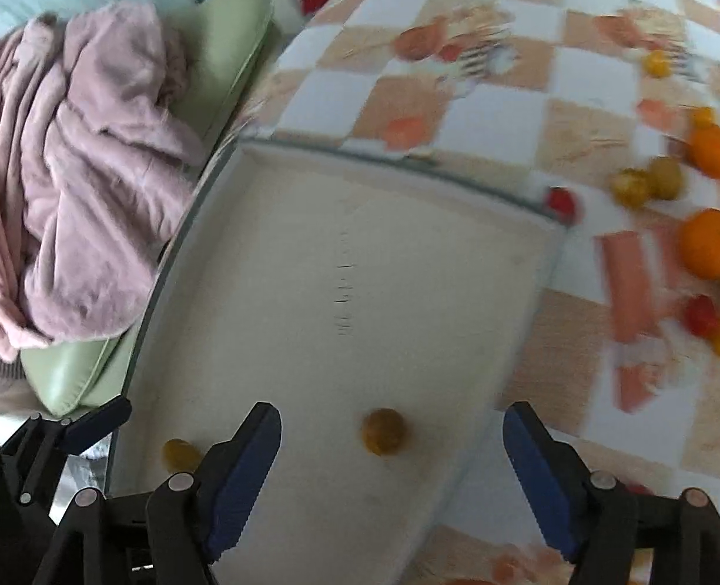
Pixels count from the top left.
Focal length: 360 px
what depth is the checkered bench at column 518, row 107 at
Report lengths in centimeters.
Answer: ~19.5 centimeters
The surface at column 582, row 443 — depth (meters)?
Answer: ~0.137 meters
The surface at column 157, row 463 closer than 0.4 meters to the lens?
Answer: yes
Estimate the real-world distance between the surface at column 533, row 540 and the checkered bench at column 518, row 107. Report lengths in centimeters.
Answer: ~25.0 centimeters
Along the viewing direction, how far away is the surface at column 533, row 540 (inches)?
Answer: ~5.2 inches
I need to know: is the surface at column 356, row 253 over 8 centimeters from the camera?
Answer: yes
